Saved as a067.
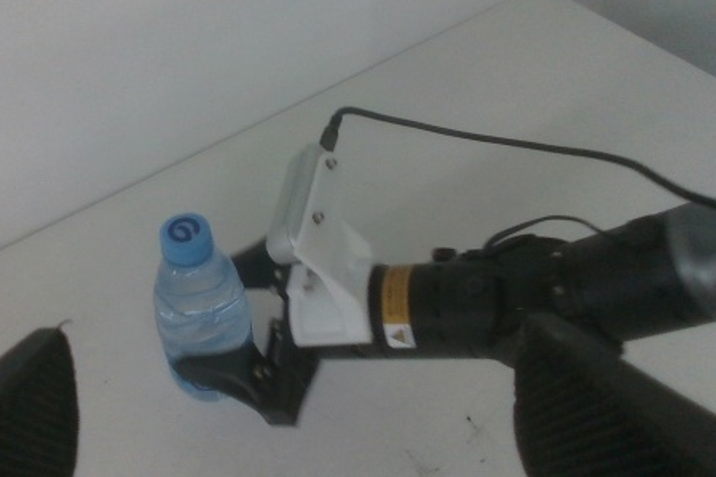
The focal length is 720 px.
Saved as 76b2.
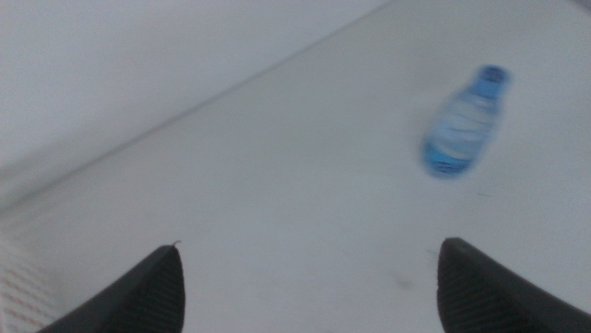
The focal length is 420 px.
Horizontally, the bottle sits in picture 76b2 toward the right.
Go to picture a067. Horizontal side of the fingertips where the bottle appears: left
